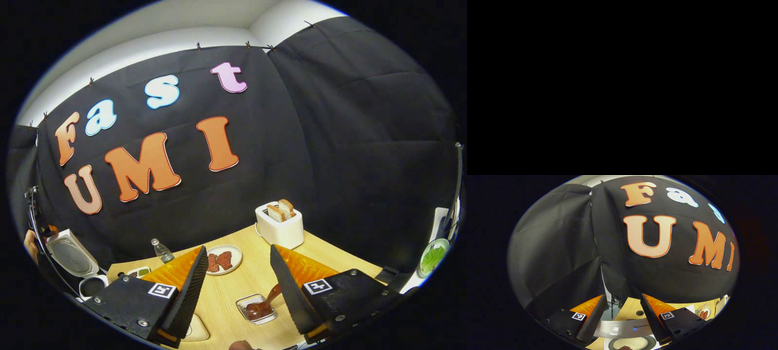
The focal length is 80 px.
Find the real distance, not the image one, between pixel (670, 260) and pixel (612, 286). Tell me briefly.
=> Just about 0.698 m.
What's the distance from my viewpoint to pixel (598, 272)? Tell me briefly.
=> It's roughly 0.753 m from the lens.
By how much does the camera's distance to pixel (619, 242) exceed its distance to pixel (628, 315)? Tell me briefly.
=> Around 0.192 m deeper.
